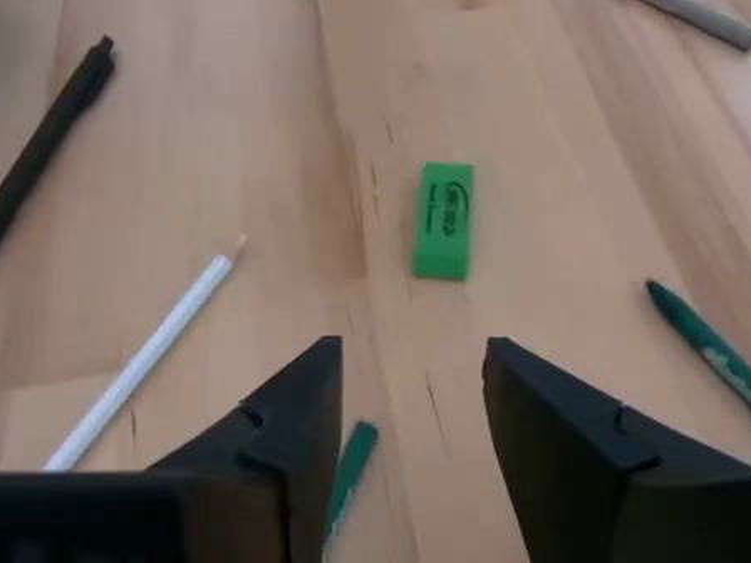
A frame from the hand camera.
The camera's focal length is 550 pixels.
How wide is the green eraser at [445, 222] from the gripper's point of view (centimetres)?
2.0 centimetres

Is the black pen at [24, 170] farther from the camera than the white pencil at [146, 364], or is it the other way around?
The black pen

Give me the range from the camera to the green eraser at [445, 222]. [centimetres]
20.5 centimetres

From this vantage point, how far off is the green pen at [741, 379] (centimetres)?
17.1 centimetres

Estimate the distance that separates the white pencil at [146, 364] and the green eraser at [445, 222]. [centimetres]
11.9 centimetres

